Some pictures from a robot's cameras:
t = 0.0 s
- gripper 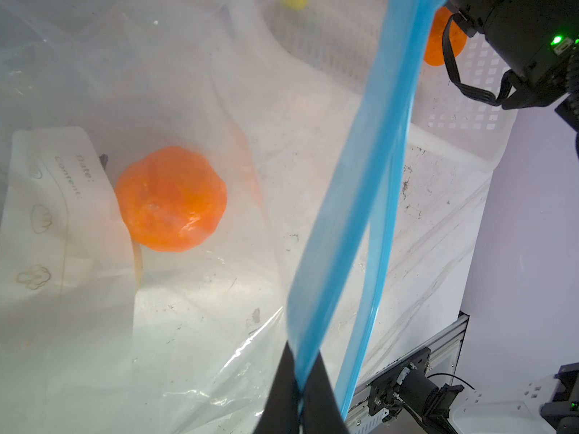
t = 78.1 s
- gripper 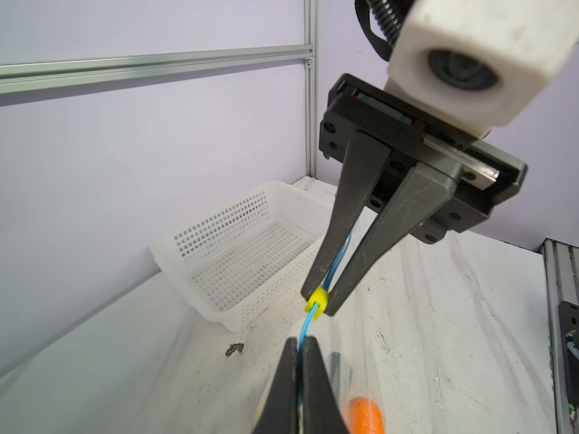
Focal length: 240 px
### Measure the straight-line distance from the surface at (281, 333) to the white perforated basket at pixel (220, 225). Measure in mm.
280 millimetres

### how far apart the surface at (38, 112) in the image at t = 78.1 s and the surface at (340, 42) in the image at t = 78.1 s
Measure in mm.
697 millimetres

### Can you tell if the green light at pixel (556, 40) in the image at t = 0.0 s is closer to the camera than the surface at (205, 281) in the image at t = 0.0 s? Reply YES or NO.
YES

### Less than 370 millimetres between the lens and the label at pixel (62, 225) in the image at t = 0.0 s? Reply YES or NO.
YES

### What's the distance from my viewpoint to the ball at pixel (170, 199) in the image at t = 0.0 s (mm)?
160 millimetres

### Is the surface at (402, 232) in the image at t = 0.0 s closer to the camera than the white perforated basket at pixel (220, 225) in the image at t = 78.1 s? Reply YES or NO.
YES

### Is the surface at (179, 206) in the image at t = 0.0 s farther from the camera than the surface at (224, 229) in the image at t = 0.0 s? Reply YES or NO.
NO

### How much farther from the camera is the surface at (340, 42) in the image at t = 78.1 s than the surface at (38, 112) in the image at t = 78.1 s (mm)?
321 millimetres

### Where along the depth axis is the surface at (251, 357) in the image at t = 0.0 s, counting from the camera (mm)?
283 millimetres

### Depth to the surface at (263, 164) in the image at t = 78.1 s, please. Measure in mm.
772 millimetres

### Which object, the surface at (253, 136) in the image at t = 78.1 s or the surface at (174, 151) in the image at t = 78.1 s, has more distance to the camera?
the surface at (253, 136) in the image at t = 78.1 s

